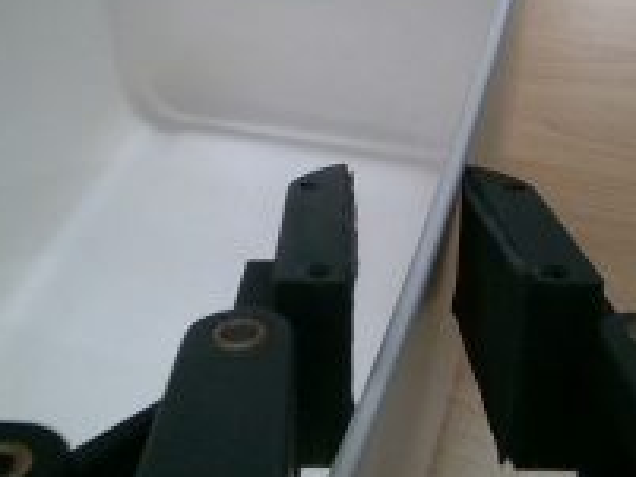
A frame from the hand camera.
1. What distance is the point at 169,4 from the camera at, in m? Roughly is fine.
0.28 m
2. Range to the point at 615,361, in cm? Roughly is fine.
7 cm
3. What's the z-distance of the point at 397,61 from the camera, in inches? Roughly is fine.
10 in
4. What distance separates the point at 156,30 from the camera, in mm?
289 mm
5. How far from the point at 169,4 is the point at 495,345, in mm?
239 mm
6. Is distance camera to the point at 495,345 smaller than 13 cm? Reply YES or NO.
YES
